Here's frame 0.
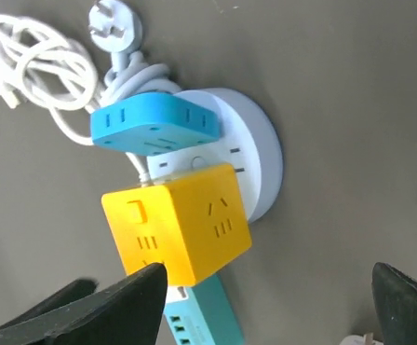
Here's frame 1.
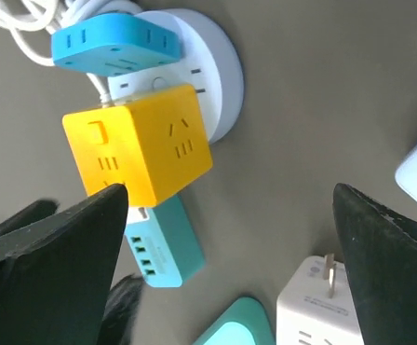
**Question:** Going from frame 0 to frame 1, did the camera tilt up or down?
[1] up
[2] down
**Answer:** 2

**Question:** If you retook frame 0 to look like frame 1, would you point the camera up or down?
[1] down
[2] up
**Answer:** 1

